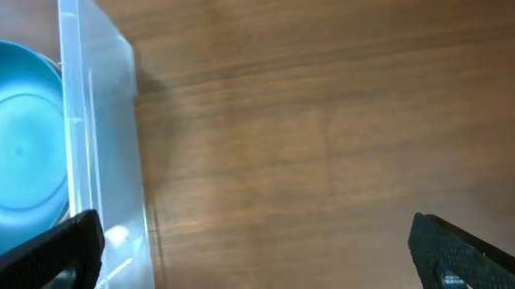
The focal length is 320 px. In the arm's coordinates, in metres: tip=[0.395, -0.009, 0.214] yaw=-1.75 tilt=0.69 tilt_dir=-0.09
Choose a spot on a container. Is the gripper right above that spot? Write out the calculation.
Container: at (23, 4)
Where the gripper would land: (281, 203)
Error right in the image ≈ -0.231 m
Error up in the image ≈ 0.174 m
Image right, in the arm's axes = (cos(yaw), sin(yaw)) = (cos(-1.75), sin(-1.75)) = (-0.178, -0.984)
Image up, in the arm's axes = (-sin(yaw), cos(yaw)) = (0.984, -0.178)
Move = error right · image right + error up · image up = -0.231 · (-0.178, -0.984) + 0.174 · (0.984, -0.178) = (0.212, 0.196) m
Target = tip + move = (0.395, -0.009) + (0.212, 0.196) = (0.607, 0.187) m
Distance to move = √(0.212² + 0.196²) = 0.289 m
Lined up (within 0.02 m)? 0.289 ≥ 0.02, so no
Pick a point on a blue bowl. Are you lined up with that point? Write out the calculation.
Blue bowl: at (7, 146)
Where the gripper would land: (281, 203)
Error right in the image ≈ -0.279 m
Error up in the image ≈ 0.054 m
Image right, in the arm's axes = (cos(yaw), sin(yaw)) = (cos(-1.75), sin(-1.75)) = (-0.178, -0.984)
Image up, in the arm's axes = (-sin(yaw), cos(yaw)) = (0.984, -0.178)
Move = error right · image right + error up · image up = -0.279 · (-0.178, -0.984) + 0.054 · (0.984, -0.178) = (0.103, 0.265) m
Target = tip + move = (0.395, -0.009) + (0.103, 0.265) = (0.498, 0.256) m
Distance to move = √(0.103² + 0.265²) = 0.284 m
Lined up (within 0.02 m)? 0.284 ≥ 0.02, so no
